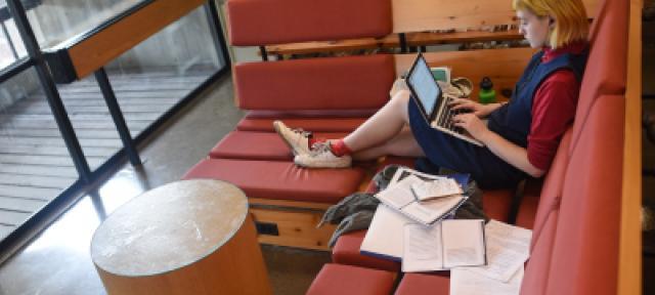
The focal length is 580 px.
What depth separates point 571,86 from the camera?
5.99ft

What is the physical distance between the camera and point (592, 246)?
3.43ft

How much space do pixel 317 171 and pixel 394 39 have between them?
841 millimetres

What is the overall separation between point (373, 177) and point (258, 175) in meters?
0.50

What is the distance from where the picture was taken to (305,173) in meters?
2.50

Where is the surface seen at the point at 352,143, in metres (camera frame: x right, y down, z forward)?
(0.11, -0.02, 2.50)

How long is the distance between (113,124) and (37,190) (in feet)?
2.51

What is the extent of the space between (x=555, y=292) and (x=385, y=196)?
105 cm

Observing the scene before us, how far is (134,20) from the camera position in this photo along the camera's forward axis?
3.46 metres

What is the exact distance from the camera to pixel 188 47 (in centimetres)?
465

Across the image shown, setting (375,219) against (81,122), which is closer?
(375,219)

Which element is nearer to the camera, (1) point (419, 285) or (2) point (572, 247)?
(2) point (572, 247)

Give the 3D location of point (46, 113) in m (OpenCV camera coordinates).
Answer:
(-1.66, -0.20, 3.45)

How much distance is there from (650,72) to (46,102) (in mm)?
3205

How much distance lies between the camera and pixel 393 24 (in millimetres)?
2678

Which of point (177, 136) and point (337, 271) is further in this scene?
point (177, 136)

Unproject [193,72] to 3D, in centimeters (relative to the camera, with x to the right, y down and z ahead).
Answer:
(-107, -60, 467)

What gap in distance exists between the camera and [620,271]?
3.31 ft

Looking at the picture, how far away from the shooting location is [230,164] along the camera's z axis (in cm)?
267

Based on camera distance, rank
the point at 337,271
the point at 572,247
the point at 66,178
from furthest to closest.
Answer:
1. the point at 66,178
2. the point at 337,271
3. the point at 572,247

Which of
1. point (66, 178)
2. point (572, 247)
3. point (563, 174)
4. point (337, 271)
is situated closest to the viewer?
point (572, 247)

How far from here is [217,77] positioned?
15.5 feet

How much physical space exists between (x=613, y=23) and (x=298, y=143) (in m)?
1.34
